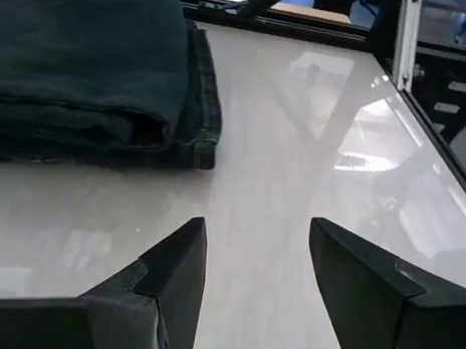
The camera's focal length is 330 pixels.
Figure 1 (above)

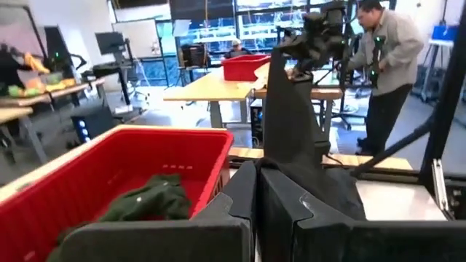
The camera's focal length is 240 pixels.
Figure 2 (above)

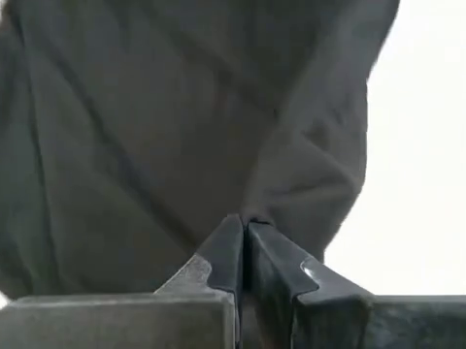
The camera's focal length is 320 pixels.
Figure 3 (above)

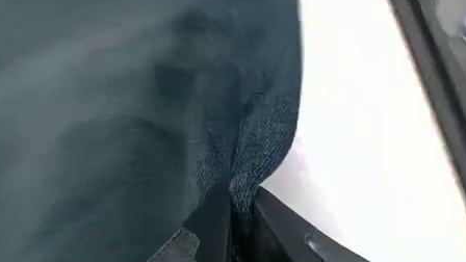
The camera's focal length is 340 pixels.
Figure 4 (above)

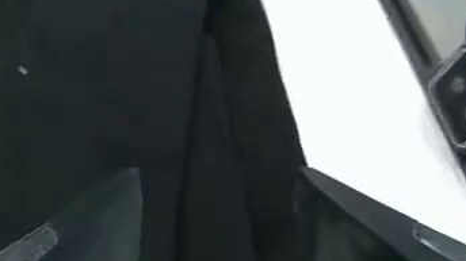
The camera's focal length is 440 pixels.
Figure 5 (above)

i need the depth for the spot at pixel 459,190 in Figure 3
approximately 11.1 inches

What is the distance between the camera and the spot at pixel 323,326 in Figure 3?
approximately 1.8 inches

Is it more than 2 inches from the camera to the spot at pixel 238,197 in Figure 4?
yes

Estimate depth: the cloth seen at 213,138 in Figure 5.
approximately 9.7 inches

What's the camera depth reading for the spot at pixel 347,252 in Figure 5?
approximately 3.2 inches

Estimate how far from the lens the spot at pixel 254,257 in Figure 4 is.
approximately 3.3 inches

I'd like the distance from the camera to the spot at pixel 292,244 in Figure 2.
approximately 2.4 inches

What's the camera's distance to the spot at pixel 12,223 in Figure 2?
approximately 18.2 inches

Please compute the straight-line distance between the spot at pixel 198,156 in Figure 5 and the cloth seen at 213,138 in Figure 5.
approximately 0.5 inches

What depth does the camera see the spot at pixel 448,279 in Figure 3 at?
approximately 10.5 inches

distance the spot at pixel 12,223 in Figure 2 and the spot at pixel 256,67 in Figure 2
approximately 84.8 inches

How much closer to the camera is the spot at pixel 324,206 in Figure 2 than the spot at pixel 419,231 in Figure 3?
8.3 inches

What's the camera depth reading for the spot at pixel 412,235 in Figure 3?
approximately 10.8 inches

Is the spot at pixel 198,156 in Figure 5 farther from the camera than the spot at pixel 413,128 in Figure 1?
no

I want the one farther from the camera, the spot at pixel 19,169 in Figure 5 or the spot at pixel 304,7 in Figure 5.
the spot at pixel 304,7 in Figure 5

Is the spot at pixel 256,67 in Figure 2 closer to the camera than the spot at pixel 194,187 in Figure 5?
no

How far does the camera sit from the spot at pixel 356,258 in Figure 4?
approximately 2.5 inches

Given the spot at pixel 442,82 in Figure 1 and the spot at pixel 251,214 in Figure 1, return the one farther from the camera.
the spot at pixel 442,82 in Figure 1

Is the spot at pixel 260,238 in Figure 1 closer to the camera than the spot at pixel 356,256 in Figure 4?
no

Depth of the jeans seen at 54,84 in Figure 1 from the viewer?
approximately 8.6 inches

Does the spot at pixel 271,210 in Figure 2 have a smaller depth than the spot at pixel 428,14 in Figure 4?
yes

